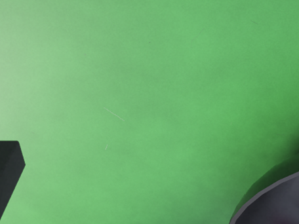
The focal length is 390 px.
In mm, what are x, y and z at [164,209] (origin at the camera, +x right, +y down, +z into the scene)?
(12, 78, 315)

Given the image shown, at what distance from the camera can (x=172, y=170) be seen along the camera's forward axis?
282 mm

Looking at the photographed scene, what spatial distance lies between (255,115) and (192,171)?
6.8 cm

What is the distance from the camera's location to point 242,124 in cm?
24.6

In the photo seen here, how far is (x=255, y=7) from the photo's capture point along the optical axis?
0.628 ft

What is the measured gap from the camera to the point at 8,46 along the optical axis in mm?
221

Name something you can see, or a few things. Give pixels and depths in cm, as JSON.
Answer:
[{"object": "bowl", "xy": [296, 210], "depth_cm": 29.5}]

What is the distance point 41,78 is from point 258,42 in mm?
127

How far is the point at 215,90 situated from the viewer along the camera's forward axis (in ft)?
0.752

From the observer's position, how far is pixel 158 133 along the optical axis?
0.844ft

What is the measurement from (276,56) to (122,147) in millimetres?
120

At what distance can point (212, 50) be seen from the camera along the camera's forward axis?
21.0 centimetres

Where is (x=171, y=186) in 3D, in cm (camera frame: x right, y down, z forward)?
(1.7, 5.6, 29.4)

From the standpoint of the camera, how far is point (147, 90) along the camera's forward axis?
233 millimetres
